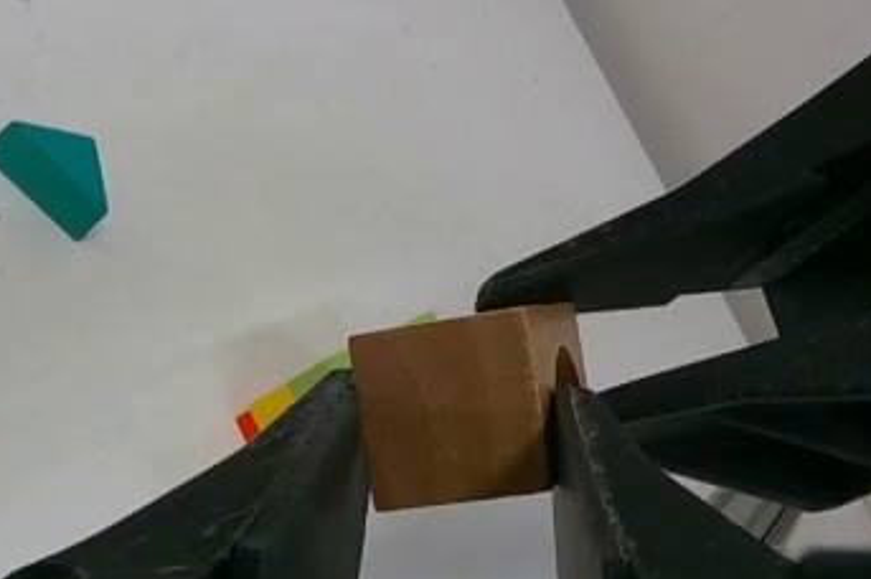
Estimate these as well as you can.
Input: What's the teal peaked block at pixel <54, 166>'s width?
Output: A grasp on the teal peaked block at pixel <54, 166> requires a jaw opening of about 3.1 centimetres.
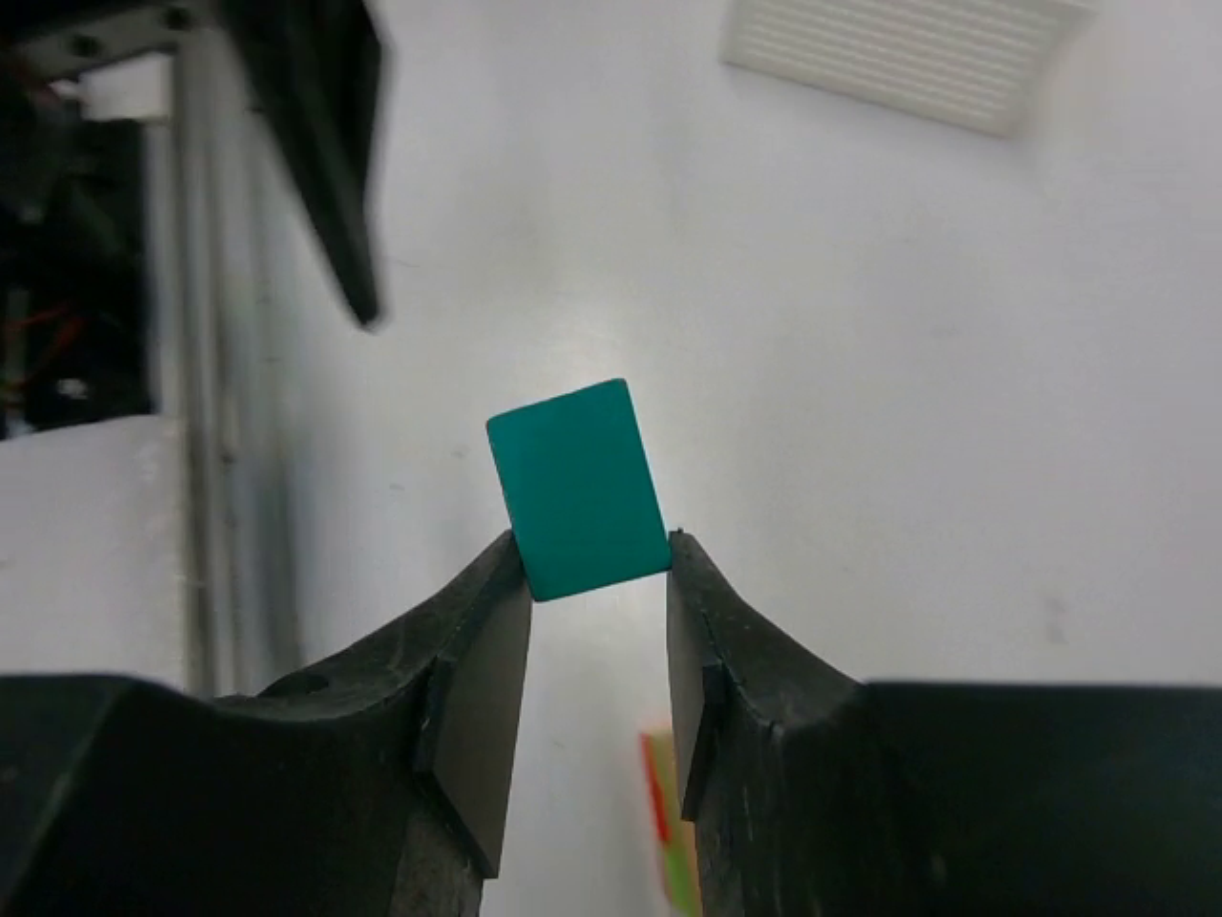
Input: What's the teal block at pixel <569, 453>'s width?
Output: A grasp on the teal block at pixel <569, 453> requires a jaw opening of about 2.5 centimetres.
